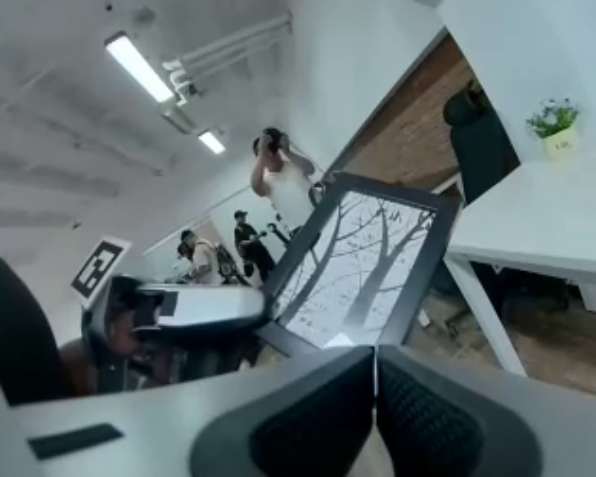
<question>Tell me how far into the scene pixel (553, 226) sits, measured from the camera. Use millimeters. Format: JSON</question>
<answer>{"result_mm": 372}</answer>
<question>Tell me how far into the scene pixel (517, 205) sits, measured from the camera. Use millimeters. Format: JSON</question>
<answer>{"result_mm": 540}</answer>
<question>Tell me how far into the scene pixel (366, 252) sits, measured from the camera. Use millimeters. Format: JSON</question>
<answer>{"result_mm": 209}</answer>
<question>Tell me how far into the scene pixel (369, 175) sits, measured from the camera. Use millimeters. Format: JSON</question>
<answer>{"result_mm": 3344}</answer>
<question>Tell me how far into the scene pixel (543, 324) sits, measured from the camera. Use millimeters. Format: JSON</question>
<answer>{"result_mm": 955}</answer>
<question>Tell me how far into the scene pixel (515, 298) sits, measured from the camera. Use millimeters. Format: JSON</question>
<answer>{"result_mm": 1181}</answer>
